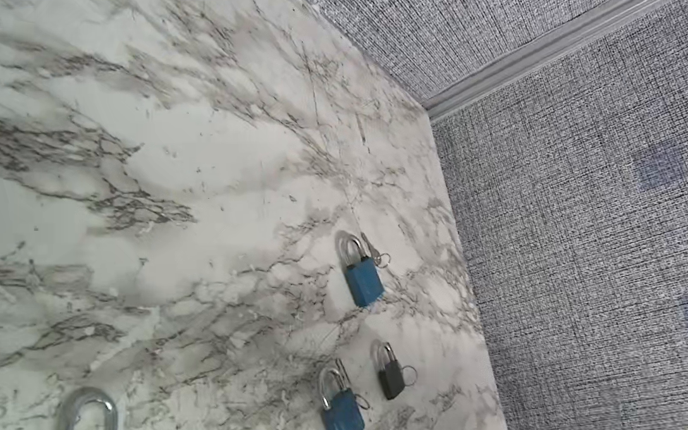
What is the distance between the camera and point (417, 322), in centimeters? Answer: 53.4 cm.
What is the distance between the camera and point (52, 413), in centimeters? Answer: 21.6 cm.
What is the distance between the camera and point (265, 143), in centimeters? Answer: 40.9 cm.
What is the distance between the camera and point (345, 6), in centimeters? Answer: 64.7 cm.
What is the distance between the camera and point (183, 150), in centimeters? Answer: 33.2 cm.
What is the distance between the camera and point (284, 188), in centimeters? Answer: 41.0 cm.
